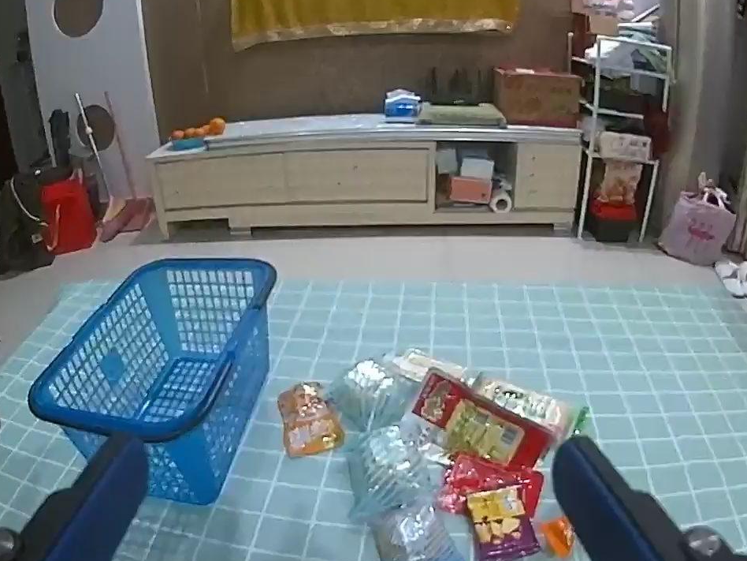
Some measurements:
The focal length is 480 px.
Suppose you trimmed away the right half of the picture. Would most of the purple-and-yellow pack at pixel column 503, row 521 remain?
No.
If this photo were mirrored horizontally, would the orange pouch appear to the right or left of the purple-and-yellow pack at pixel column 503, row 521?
Right.
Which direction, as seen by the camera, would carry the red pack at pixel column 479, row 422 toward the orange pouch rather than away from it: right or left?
Left.
